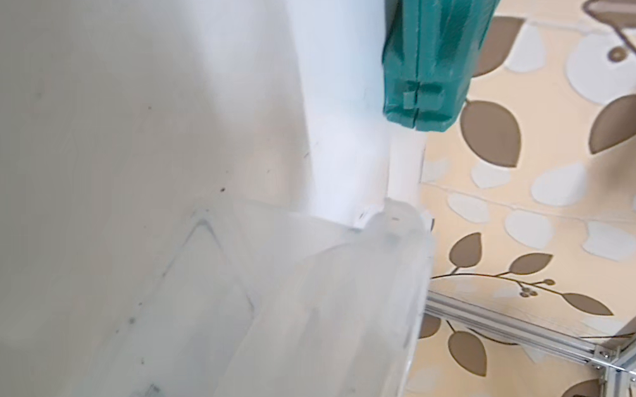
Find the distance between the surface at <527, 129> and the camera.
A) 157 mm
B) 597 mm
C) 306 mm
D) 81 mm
B
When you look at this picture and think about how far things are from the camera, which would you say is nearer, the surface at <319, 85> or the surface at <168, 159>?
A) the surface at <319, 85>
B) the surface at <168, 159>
B
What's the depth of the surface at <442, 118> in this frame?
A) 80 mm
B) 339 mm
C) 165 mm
B
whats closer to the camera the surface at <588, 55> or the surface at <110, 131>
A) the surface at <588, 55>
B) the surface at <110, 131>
B
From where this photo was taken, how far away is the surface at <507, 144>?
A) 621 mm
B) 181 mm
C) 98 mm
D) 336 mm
A
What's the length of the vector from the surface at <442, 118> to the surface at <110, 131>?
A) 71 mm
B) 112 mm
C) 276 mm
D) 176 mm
C
